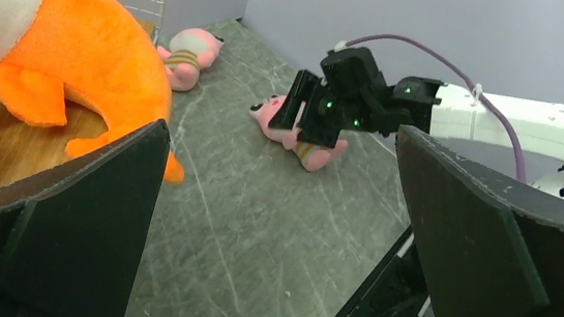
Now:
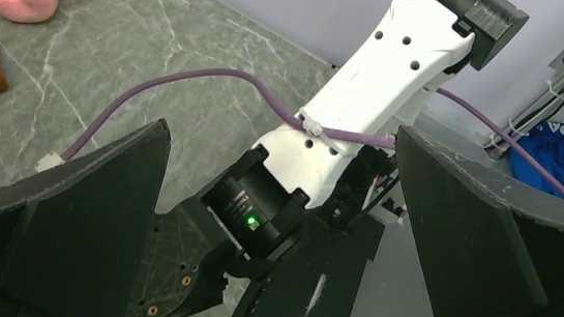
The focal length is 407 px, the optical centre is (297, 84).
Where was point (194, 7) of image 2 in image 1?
hidden
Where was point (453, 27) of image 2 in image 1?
moved
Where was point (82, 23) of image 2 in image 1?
[211, 96]
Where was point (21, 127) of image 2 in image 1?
hidden
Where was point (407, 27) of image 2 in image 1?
moved
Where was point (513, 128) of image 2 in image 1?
out of view
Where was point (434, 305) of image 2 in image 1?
on the gripper
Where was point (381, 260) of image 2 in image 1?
out of view
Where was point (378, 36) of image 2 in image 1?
moved
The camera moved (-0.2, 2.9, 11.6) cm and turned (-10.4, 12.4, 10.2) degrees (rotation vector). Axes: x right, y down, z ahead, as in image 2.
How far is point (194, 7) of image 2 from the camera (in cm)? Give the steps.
Same point in image 1: hidden, so can't triangulate
Estimated depth ≈ 84.2 cm
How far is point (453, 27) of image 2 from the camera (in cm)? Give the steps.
Same point in image 1: it moved, so can't triangulate
Estimated depth ≈ 28.6 cm
